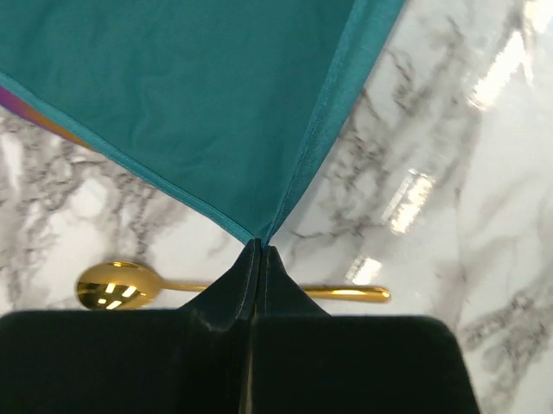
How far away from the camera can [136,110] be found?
21.0 cm

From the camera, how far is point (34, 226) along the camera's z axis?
0.248m

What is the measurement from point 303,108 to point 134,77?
106 mm

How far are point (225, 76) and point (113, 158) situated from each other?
0.093m

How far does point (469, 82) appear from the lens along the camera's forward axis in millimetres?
179

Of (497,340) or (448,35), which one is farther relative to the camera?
(497,340)

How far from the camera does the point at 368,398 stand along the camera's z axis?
0.029m

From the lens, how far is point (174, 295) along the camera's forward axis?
24.1 cm

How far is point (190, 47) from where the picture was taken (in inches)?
7.71

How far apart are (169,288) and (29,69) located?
0.170 m

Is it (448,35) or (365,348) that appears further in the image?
(448,35)

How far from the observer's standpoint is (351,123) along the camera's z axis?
19.4 cm

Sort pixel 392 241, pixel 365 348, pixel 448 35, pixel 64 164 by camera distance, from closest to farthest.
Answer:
pixel 365 348 < pixel 448 35 < pixel 392 241 < pixel 64 164

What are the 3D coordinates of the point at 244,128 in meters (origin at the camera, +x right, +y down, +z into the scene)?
(-0.021, -0.049, 0.201)

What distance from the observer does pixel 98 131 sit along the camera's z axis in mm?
217

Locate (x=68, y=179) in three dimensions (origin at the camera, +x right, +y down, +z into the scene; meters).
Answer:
(-0.146, -0.022, 0.234)

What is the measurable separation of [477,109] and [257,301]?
16.8 centimetres

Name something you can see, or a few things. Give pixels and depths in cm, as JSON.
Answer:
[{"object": "iridescent purple utensil", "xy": [17, 102], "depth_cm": 22.3}, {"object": "gold spoon", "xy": [117, 286], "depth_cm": 22.3}]
